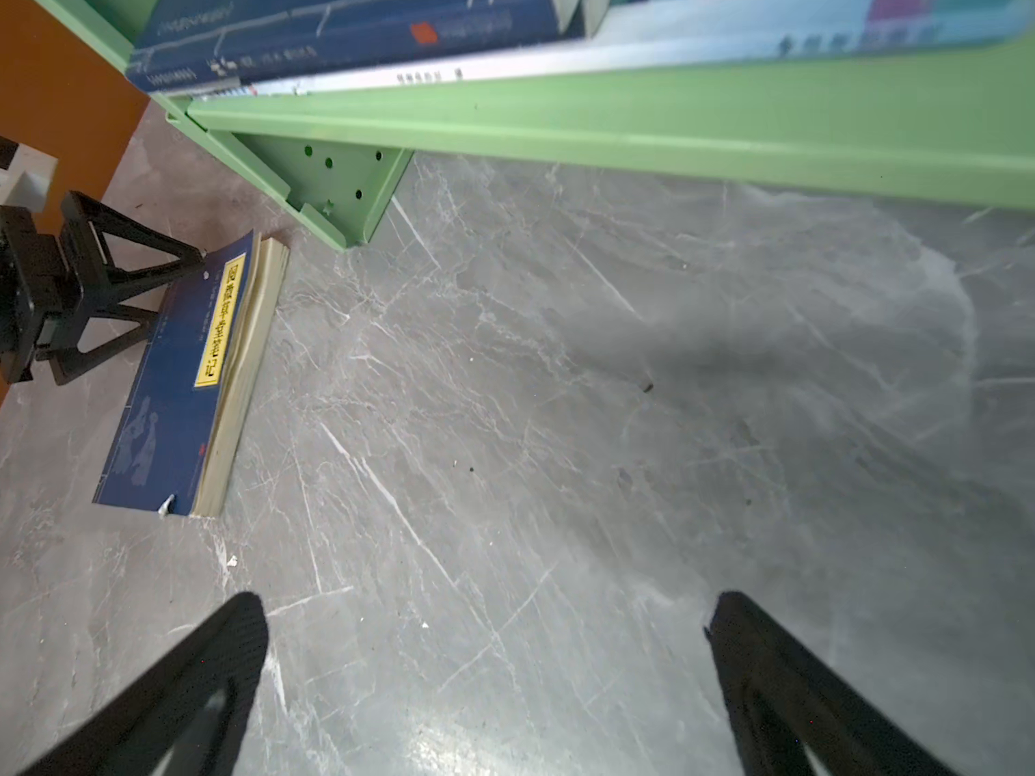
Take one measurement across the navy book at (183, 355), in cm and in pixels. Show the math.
Actual span ≈ 18.4 cm
Edges: (142, 508), (211, 253)
Apparent span = √((211 − 142)² + (508 − 253)²) = 264 px
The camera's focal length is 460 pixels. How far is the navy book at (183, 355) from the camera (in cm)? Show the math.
Distance = focal length × actual span / apparent span = 460 × 18.4 / 264 = 32.1 cm
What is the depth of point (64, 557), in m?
0.343
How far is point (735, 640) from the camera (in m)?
0.086
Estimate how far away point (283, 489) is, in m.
0.276
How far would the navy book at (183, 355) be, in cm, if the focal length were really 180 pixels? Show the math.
Distance = focal length × actual span / apparent span = 180 × 18.4 / 264 = 12.5 cm
